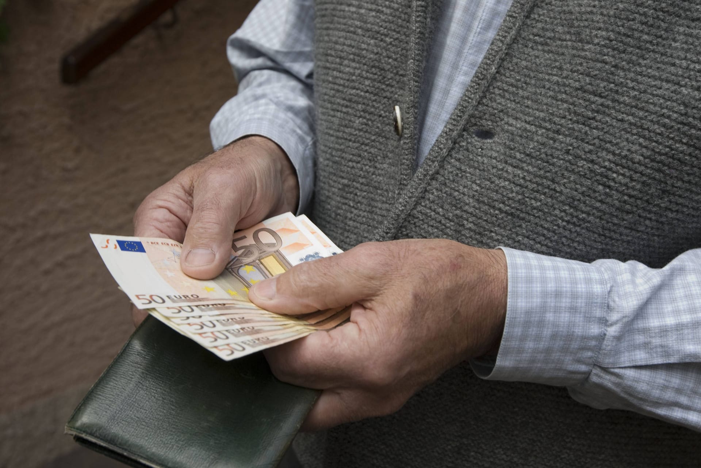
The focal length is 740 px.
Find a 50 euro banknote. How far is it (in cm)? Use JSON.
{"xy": [236, 280], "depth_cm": 45.4}
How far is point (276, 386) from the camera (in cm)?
40.0
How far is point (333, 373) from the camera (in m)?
0.389
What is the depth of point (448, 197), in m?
0.454
